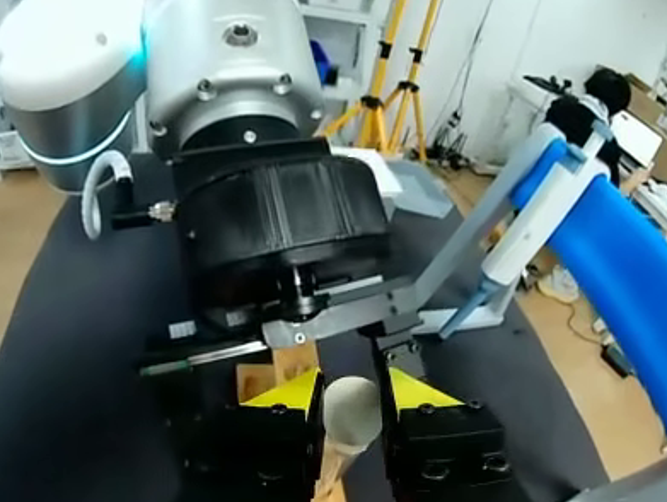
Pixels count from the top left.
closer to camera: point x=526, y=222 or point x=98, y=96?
point x=98, y=96

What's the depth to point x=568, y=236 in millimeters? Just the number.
223

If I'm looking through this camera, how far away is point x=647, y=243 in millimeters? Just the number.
165

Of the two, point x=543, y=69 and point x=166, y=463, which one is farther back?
point x=543, y=69

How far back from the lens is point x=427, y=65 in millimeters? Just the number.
2155

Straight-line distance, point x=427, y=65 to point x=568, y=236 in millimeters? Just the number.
2343

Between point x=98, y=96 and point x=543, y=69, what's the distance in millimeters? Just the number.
3060

